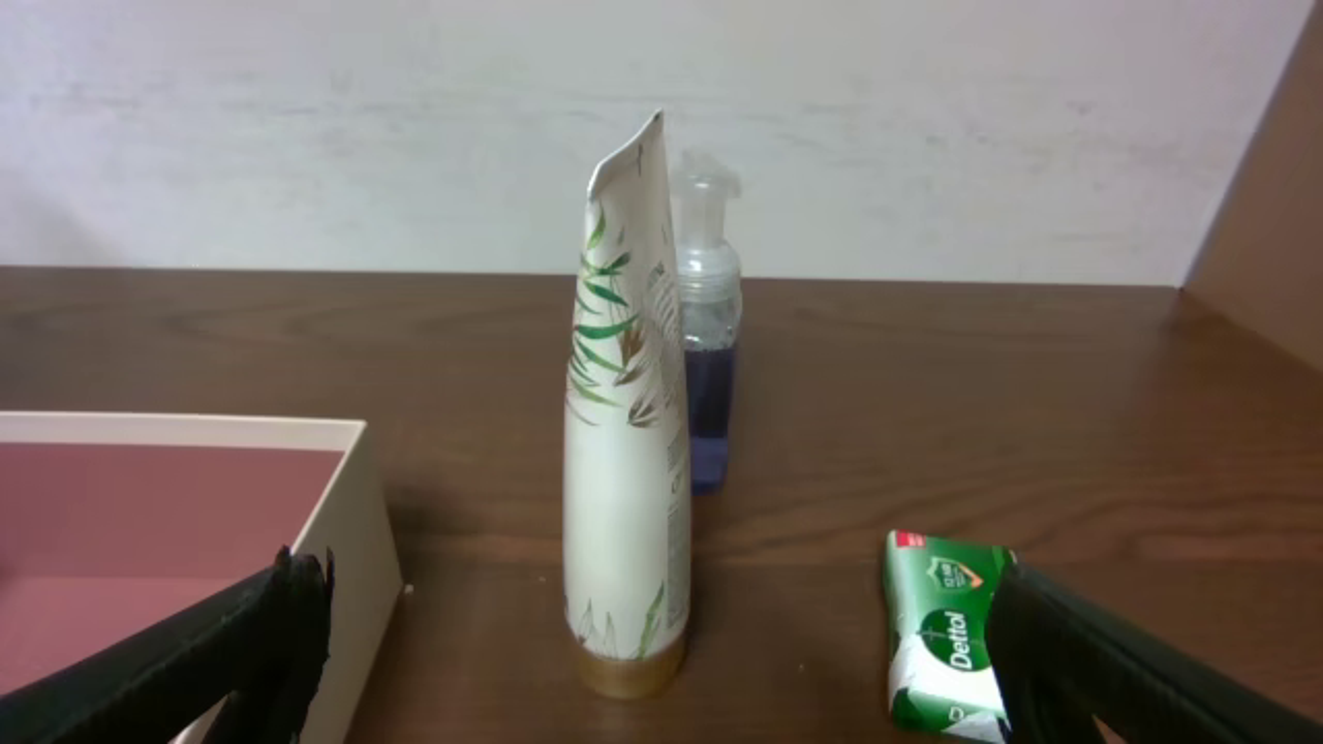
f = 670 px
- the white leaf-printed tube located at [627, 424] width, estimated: 4cm
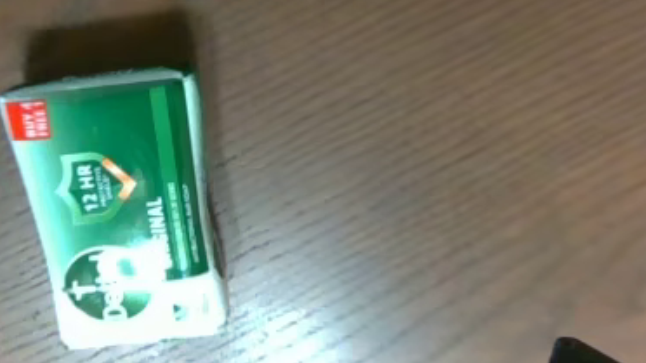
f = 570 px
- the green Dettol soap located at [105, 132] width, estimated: 5cm
